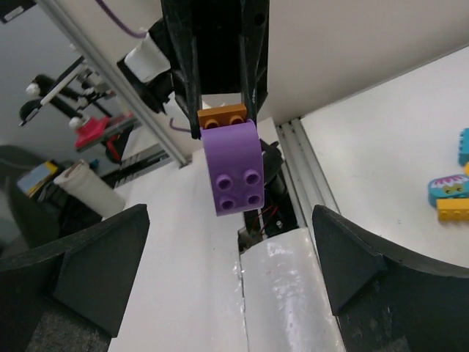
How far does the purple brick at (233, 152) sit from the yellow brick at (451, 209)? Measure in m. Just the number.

0.43

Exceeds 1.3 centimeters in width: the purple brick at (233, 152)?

yes

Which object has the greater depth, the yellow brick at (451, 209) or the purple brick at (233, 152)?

yellow brick

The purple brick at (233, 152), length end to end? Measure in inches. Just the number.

2

